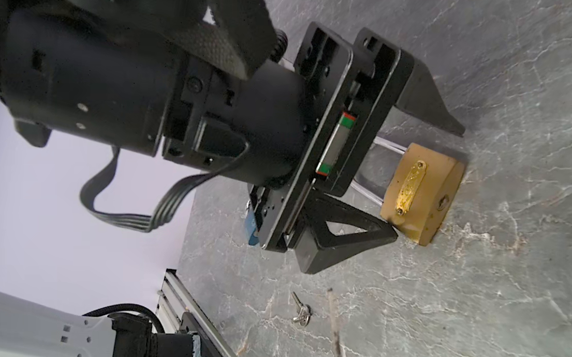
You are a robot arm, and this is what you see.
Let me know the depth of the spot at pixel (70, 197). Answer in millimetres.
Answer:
Roughly 740 millimetres
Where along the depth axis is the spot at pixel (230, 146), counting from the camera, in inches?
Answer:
Roughly 6.0 inches
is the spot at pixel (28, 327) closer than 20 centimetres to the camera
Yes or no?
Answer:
No
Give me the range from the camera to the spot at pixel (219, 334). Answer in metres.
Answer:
Roughly 0.495 metres
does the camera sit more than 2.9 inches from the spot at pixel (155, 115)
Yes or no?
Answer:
Yes
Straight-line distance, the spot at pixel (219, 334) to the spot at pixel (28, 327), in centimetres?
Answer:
Roughly 21.3 centimetres
